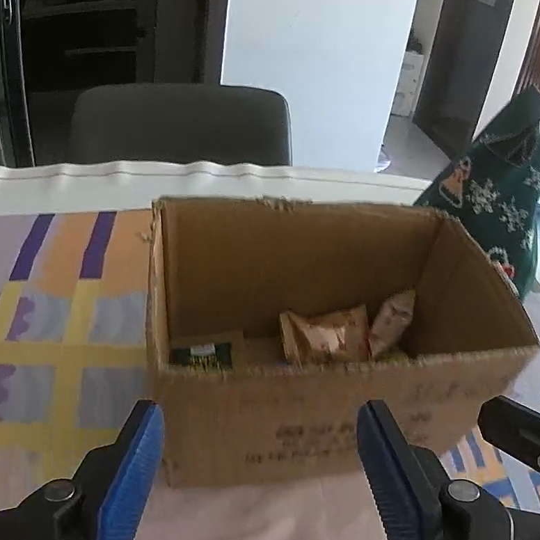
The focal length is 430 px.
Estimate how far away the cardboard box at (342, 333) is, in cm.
31.7
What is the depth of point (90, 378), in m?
0.348
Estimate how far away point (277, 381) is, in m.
0.196
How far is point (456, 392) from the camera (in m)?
0.234
